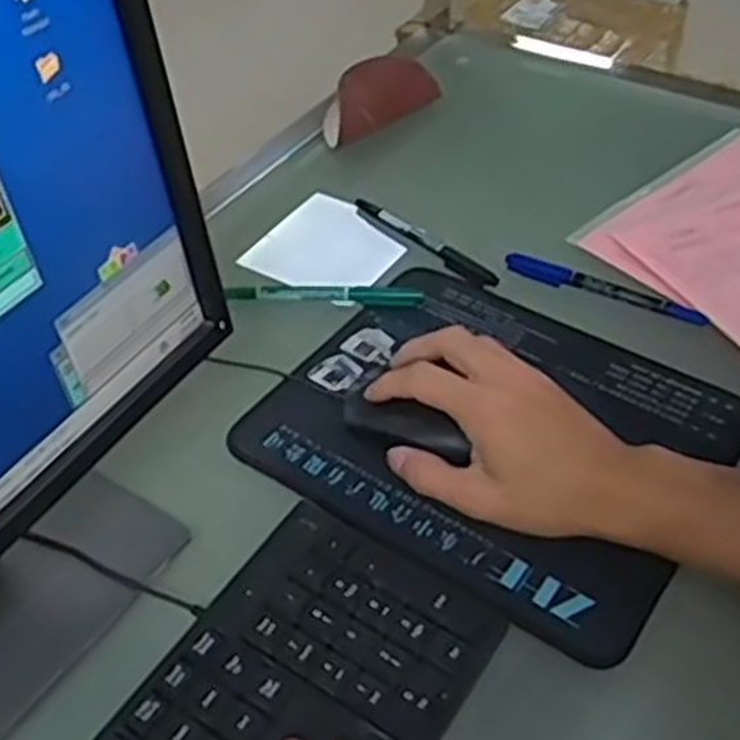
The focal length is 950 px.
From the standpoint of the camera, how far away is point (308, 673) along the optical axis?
43.7cm

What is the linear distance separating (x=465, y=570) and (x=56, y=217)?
265mm

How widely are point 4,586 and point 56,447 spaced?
0.10 m

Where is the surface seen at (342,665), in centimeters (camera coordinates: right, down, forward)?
(-1.2, 13.6, 43.9)

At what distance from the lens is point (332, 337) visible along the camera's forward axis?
627 mm

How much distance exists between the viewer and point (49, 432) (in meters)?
0.43

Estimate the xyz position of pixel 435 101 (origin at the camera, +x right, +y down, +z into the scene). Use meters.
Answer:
(0.059, -0.242, 0.851)

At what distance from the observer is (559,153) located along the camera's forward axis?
2.850 feet

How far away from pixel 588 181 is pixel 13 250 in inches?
23.88

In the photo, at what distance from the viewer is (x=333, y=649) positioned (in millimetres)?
444

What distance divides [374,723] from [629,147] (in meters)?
0.61

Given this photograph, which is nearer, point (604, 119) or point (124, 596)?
point (124, 596)

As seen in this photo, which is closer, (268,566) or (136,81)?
(136,81)

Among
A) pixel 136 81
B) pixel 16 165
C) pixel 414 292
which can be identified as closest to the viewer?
pixel 16 165

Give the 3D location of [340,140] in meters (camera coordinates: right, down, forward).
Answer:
(-0.025, -0.194, 0.799)

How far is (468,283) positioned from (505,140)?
261 millimetres

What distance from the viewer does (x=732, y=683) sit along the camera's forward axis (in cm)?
44.9

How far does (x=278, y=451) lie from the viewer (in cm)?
55.9

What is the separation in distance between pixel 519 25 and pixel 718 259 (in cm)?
106.2

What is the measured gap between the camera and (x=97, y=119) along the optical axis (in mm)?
404

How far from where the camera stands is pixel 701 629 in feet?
1.53

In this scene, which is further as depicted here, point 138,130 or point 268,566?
point 268,566

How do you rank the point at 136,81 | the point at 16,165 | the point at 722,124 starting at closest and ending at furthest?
the point at 16,165 < the point at 136,81 < the point at 722,124
